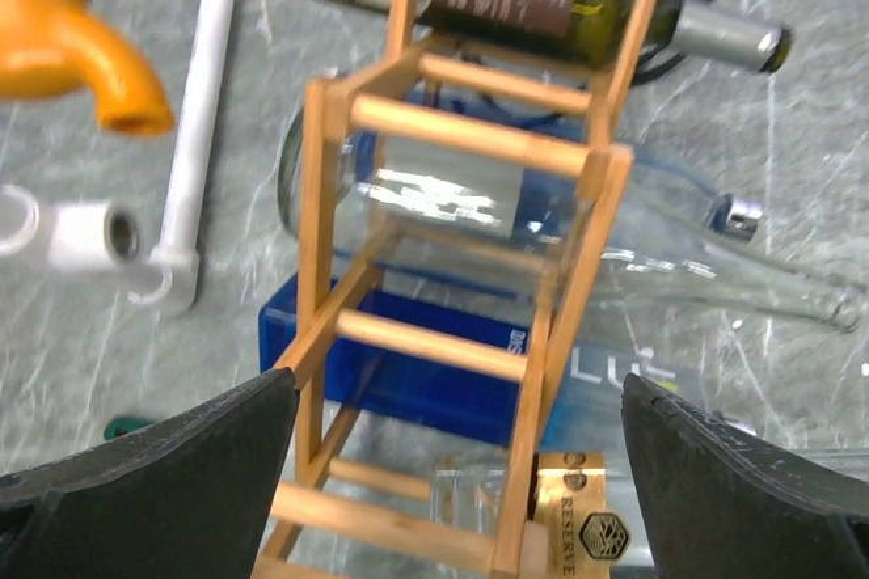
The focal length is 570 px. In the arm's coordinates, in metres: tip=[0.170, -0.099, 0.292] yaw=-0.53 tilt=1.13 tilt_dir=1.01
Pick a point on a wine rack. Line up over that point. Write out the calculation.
Wine rack: at (353, 104)
Where the gripper would land: (455, 426)
Gap right in the image ≈ -0.042 m
Gap up in the image ≈ 0.116 m
Image right, in the arm's axes = (cos(yaw), sin(yaw)) = (cos(-0.53), sin(-0.53)) = (0.863, -0.506)
Image up, in the arm's axes = (-sin(yaw), cos(yaw)) = (0.506, 0.863)
Move = gap right × image right + gap up × image up = -0.042 × (0.863, -0.506) + 0.116 × (0.506, 0.863) = (0.022, 0.121) m
New position = tip + move = (0.170, -0.099) + (0.022, 0.121) = (0.192, 0.022) m
Length of the move = √(0.022² + 0.121²) = 0.123 m
Lined up already (within 0.02 m)? 0.123 ≥ 0.02, so no
